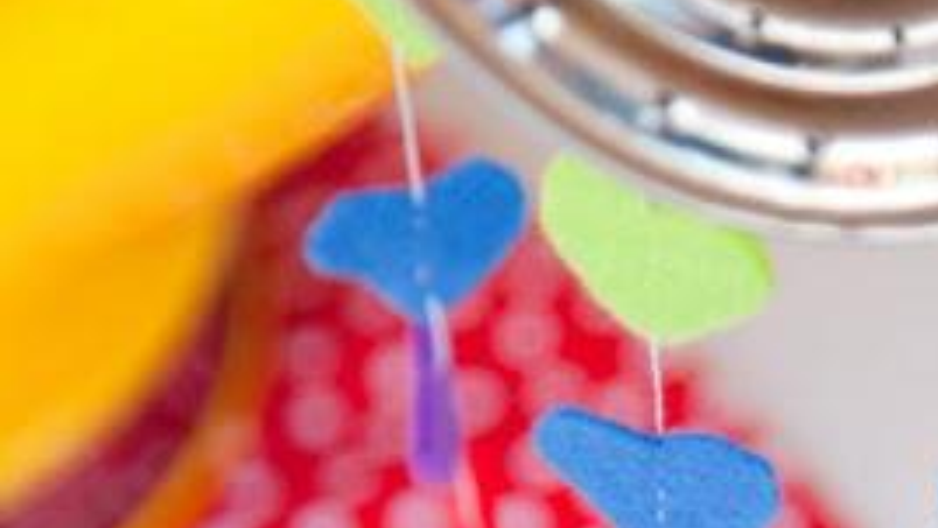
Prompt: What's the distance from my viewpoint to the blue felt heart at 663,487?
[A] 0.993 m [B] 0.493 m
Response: [B] 0.493 m

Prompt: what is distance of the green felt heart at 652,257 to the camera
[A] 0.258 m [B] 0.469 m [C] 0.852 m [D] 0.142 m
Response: [B] 0.469 m

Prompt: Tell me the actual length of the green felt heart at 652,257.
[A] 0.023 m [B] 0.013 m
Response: [A] 0.023 m

